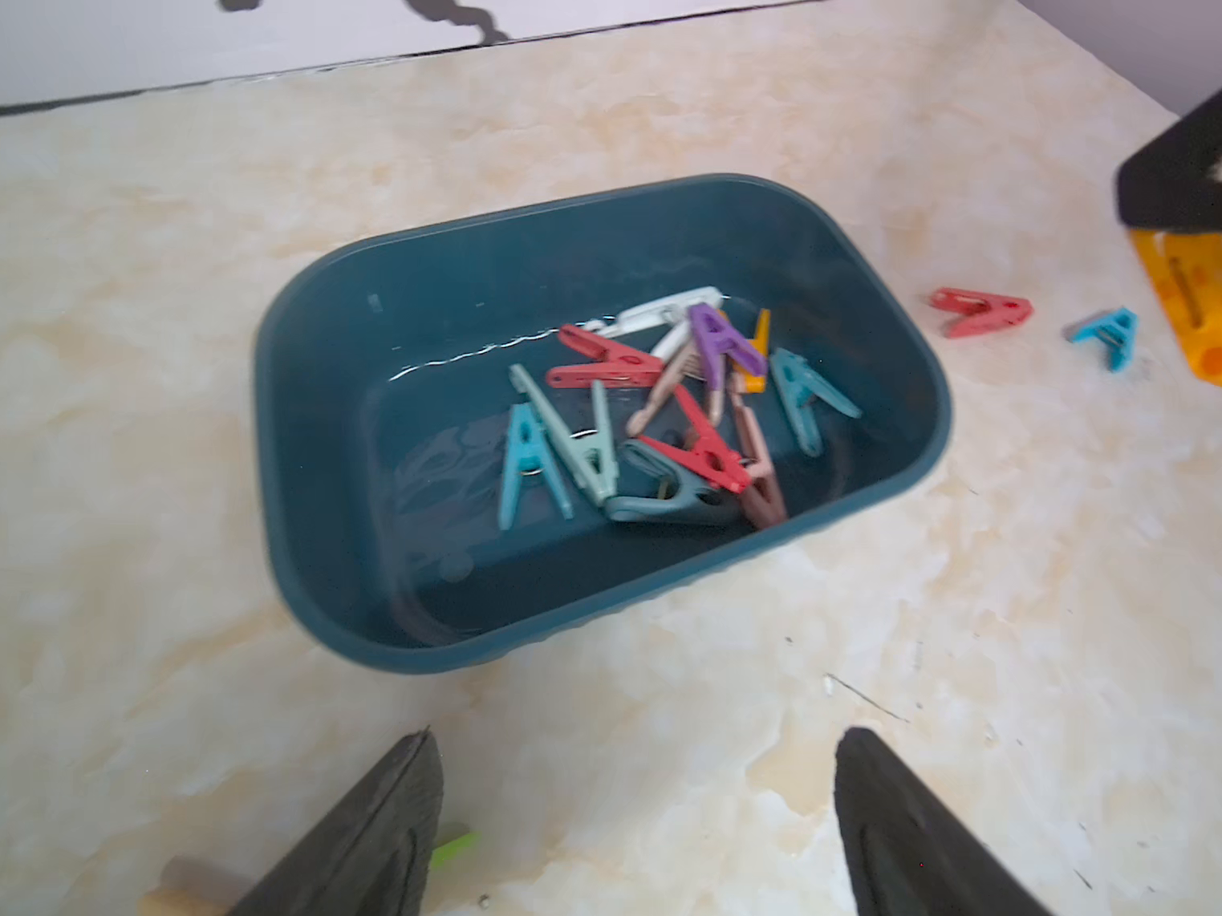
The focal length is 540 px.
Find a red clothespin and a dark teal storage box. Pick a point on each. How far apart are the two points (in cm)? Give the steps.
Red clothespin: at (626, 369), depth ≈ 26.2 cm
Dark teal storage box: at (395, 332), depth ≈ 24.4 cm
Gap in the image plane ≈ 10.5 cm
Depth gap = 26.2 - 24.4 = 1.8 cm
Straight-line distance = √(gap in the image plane² + depth gap²) = √(10.5² + 1.8²) = 10.7 cm
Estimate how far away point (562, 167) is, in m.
0.352
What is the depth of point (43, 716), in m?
0.187
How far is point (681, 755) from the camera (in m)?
0.201
